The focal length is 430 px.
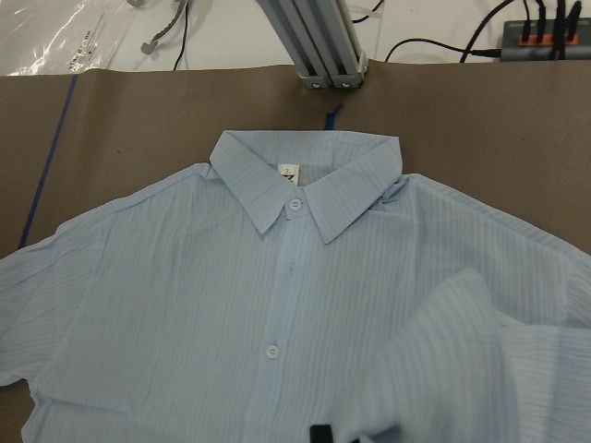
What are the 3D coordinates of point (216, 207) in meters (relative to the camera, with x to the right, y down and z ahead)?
(-0.090, -0.015, 0.479)

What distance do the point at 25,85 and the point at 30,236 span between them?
0.838 feet

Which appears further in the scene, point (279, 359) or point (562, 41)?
point (562, 41)

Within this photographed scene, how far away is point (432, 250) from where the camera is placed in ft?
1.274

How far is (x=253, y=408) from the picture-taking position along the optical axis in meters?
0.392

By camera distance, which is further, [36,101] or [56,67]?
[56,67]

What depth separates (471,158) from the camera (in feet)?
1.313

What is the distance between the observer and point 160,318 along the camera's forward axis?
0.463m

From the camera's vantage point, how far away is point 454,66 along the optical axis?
16.81 inches

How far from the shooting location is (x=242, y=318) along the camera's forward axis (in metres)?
0.429

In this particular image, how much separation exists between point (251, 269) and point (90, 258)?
0.708 ft

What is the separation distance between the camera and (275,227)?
1.467 feet

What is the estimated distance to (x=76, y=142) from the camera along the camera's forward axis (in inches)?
22.98

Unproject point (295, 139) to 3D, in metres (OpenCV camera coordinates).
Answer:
(-0.002, -0.088, 0.465)

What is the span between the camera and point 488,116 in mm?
404

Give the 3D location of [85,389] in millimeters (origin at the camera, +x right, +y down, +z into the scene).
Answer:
(-230, 184, 464)

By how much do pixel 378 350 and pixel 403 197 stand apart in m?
0.143

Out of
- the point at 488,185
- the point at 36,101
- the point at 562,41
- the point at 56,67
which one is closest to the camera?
the point at 488,185

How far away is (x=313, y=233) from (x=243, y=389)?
163 millimetres

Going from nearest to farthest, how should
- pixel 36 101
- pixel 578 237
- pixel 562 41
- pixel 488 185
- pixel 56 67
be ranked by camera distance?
pixel 578 237, pixel 488 185, pixel 562 41, pixel 36 101, pixel 56 67

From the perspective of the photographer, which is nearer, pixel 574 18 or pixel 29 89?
pixel 574 18

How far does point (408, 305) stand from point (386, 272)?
0.035 meters

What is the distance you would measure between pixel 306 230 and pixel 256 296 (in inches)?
3.31
